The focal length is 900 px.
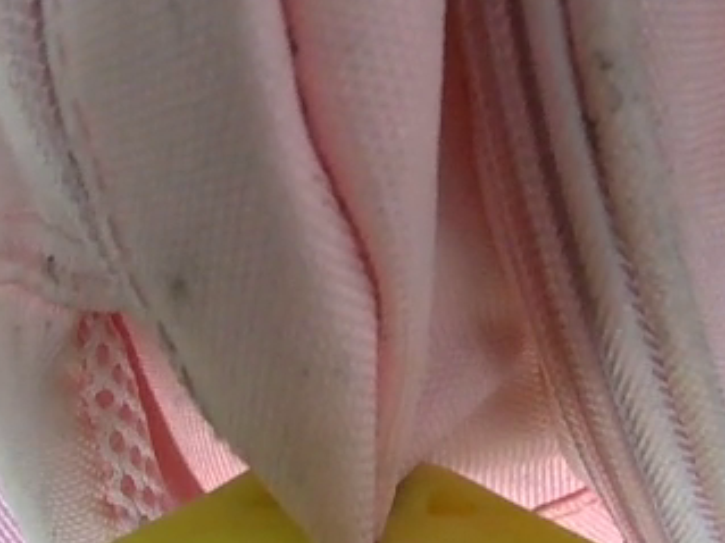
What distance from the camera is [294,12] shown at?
0.218 feet

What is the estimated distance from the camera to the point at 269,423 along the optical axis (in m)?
0.07

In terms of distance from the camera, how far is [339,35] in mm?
67

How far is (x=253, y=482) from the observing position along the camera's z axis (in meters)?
0.09

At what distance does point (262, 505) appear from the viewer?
0.08m

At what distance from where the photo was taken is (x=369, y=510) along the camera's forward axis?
75mm

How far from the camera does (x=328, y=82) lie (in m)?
0.07

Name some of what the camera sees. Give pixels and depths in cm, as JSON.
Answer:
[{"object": "backpack", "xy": [323, 85], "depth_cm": 6.8}]

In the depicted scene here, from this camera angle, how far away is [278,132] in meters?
0.07
